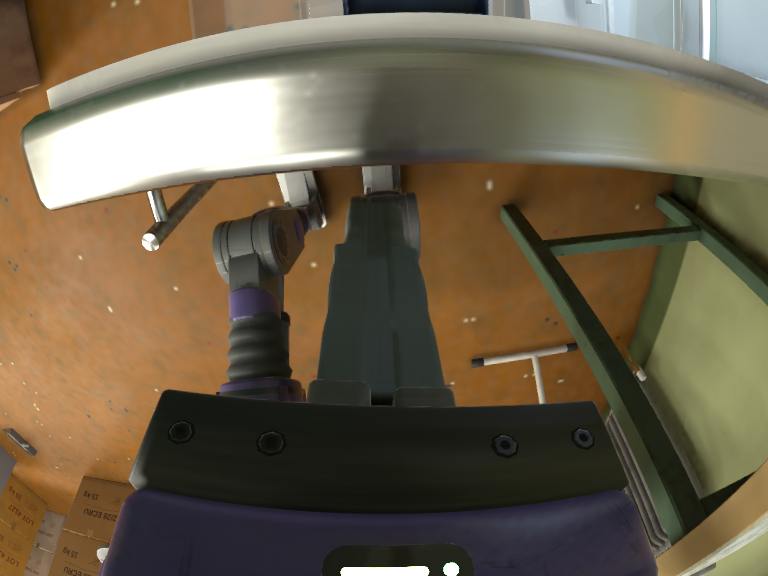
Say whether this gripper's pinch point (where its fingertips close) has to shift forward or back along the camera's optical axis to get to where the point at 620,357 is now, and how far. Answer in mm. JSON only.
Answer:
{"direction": "forward", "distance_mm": 340}

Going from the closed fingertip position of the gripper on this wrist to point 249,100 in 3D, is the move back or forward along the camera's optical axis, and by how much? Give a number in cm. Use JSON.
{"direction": "back", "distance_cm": 3.8}

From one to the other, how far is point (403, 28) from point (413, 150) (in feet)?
0.16

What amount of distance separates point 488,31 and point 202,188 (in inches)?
8.60

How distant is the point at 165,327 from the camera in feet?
3.81

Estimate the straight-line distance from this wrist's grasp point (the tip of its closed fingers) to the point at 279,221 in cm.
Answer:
43.2

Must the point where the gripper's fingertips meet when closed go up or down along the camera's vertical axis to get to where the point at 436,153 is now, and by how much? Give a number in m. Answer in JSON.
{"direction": "up", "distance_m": 0.023}

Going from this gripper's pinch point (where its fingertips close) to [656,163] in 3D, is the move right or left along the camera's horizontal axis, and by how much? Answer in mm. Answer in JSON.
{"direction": "right", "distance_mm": 129}

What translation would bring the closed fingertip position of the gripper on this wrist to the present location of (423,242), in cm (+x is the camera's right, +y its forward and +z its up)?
(10.7, 85.6, 9.0)

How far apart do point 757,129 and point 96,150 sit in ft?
1.04

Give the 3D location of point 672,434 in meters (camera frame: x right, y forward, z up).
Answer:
(0.898, 0.946, -0.456)

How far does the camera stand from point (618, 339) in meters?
1.25

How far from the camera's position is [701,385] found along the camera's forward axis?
86.7cm

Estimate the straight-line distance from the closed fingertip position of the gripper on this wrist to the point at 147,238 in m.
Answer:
0.13

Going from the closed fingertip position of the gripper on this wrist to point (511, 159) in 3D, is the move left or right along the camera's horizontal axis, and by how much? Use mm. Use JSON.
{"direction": "right", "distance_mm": 55}

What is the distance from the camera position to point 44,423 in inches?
60.94

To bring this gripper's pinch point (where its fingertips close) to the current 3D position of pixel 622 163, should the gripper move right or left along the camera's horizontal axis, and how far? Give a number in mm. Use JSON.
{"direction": "right", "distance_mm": 109}

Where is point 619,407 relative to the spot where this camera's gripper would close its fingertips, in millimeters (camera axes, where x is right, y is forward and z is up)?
(324, 290, -191)

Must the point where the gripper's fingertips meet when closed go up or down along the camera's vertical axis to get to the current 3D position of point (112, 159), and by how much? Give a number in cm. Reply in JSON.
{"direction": "up", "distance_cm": 2.6}

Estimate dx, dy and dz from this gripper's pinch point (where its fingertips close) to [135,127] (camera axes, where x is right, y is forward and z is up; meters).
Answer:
(-0.095, -0.037, 0.036)
